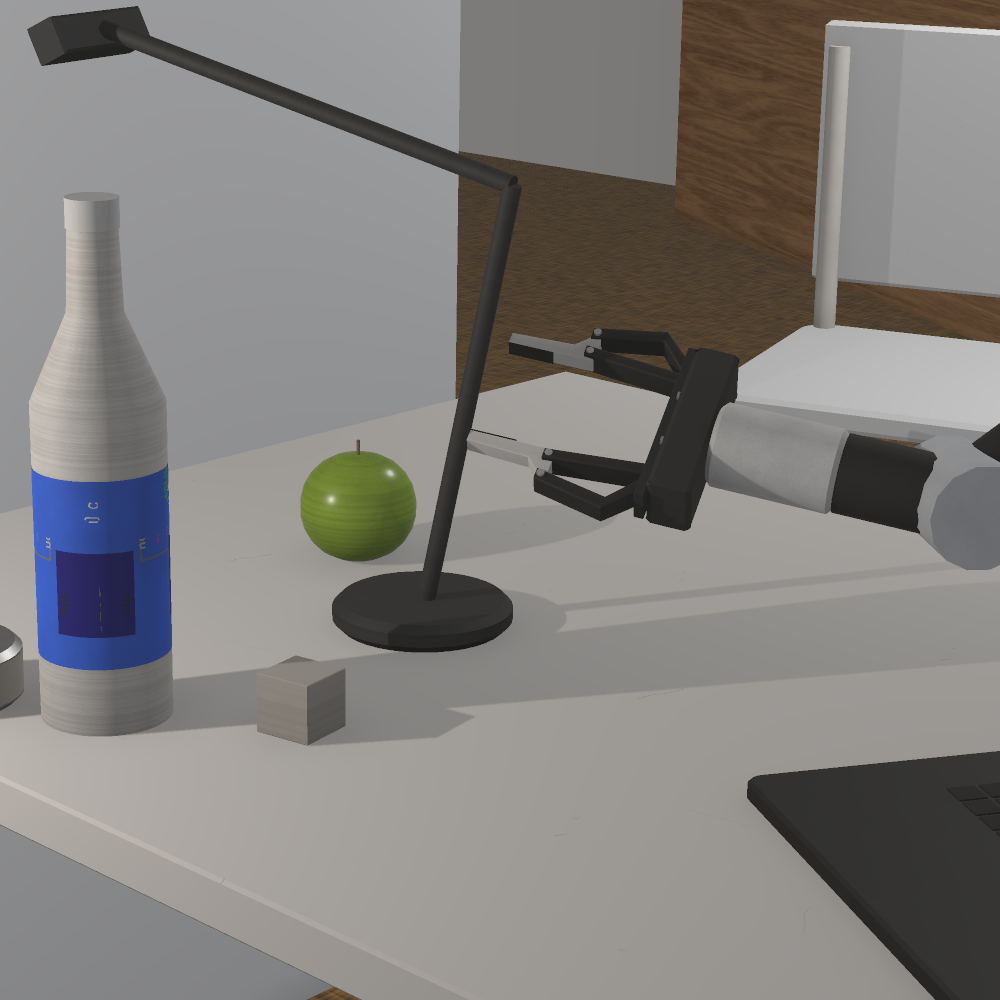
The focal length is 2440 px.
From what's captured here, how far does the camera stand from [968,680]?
1.489 m

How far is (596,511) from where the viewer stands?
1.371 m

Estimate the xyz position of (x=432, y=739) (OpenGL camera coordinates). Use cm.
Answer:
(-3.8, -13.6, -138.4)

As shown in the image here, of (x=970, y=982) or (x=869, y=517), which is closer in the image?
(x=970, y=982)

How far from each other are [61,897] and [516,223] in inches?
174.10

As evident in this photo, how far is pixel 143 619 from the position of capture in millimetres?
1370

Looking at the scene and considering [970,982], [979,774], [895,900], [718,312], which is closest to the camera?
[970,982]

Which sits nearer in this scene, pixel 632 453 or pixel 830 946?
pixel 830 946

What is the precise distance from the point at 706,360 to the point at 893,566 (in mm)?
349

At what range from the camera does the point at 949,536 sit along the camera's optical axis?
1.337 metres

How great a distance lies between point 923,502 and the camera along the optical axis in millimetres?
1346

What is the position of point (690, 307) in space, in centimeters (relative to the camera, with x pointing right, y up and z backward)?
(42.4, 42.8, -542.6)

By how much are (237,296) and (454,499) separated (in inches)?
25.05

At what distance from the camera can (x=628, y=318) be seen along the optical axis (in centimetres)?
530.7

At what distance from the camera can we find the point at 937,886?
46.70 inches

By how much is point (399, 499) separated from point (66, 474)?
0.366 m

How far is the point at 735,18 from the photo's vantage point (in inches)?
239.64
